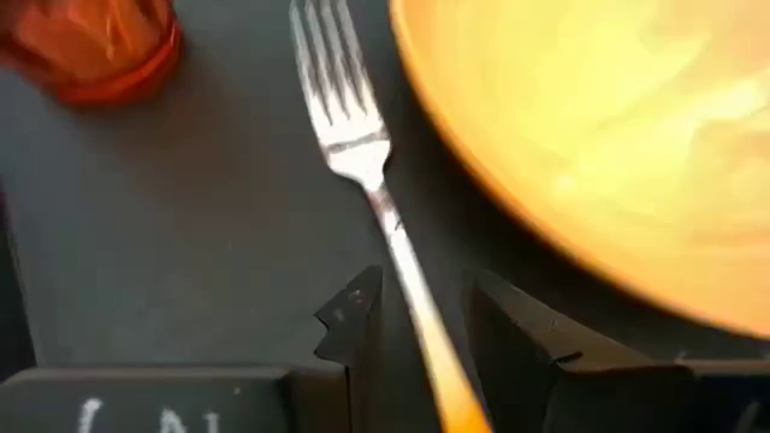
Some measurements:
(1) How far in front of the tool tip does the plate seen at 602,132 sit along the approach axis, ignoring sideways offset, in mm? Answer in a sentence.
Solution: Projected onto the approach axis, the distance from the fingertips to the plate seen at 602,132 comes to 68 mm.
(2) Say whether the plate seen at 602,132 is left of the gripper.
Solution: No
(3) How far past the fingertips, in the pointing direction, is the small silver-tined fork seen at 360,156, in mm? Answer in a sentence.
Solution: The remaining forward travel before the fingers are even with the small silver-tined fork seen at 360,156 is 57 mm.
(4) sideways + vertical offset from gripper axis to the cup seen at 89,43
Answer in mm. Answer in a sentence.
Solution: The sideways and vertical offset from the gripper's axis to the cup seen at 89,43 is 117 mm to the left and 68 mm up.
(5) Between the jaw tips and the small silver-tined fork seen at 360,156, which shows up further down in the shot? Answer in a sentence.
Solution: The jaw tips are further down in the shot.
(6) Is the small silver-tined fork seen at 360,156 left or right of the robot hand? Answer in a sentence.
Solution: Horizontally, the small silver-tined fork seen at 360,156 is offset from the gripper to the left.
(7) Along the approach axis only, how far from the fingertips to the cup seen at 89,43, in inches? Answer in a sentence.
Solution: The approach depth from the fingertips to the cup seen at 89,43 is about 2.1 in.
